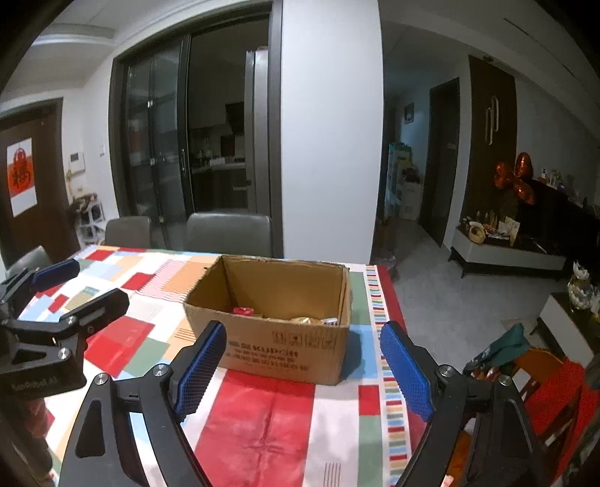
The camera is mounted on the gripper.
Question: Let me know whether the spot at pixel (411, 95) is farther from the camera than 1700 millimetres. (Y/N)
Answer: Y.

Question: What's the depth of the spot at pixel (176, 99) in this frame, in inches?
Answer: Roughly 48.2 inches.

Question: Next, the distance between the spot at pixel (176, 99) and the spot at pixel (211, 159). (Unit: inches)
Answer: That's roughly 89.1 inches.

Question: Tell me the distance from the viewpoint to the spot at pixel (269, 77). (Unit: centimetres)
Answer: 106.1 centimetres, roughly.

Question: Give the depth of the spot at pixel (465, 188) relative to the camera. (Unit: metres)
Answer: Approximately 1.865 metres.

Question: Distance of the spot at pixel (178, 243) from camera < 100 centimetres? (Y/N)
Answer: N.

